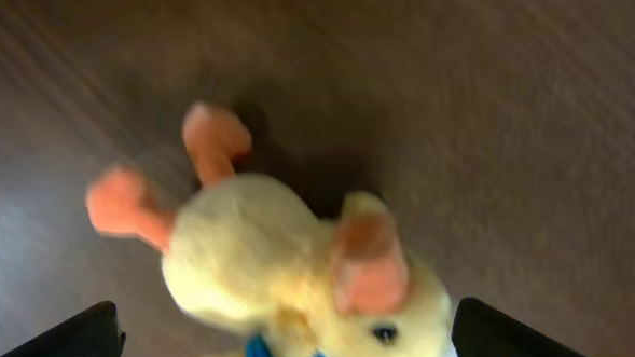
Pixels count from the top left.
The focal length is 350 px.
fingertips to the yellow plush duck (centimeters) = 3
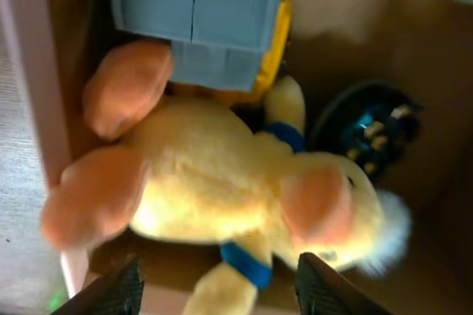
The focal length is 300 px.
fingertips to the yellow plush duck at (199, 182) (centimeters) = 3
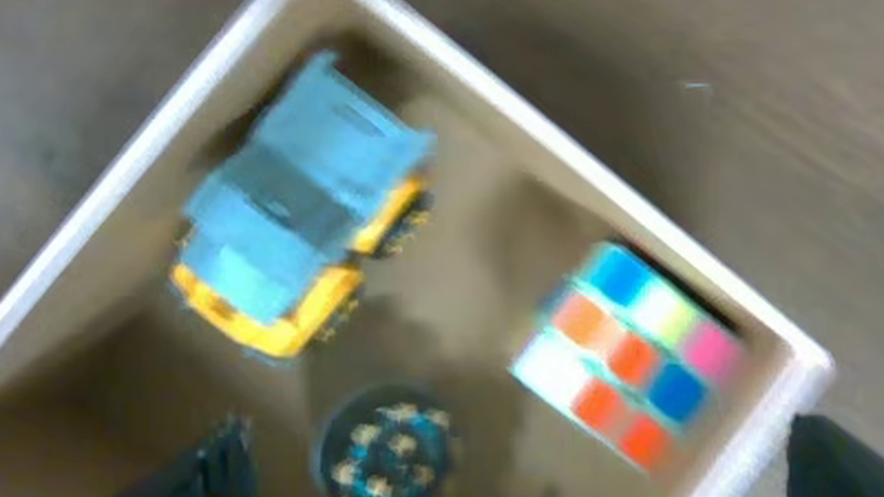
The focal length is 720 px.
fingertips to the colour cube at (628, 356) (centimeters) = 15
